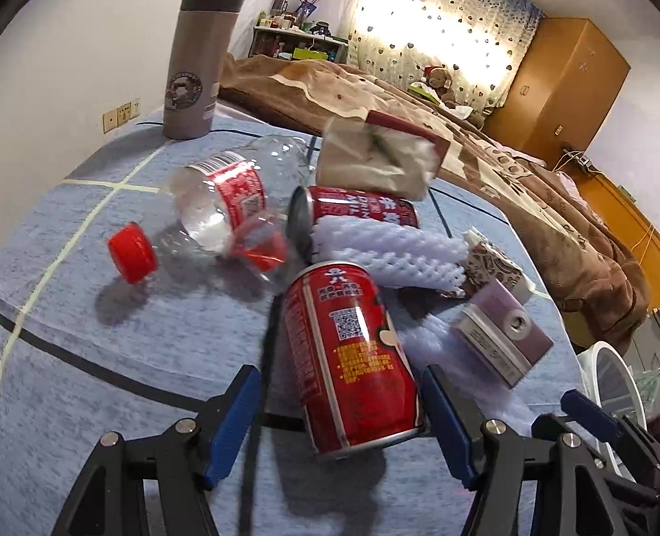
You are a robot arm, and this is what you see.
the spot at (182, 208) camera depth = 14.0 cm
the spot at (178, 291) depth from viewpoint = 14.9 cm
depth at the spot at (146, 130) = 27.9 cm
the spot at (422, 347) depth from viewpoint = 14.0 cm
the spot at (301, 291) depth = 12.6 cm
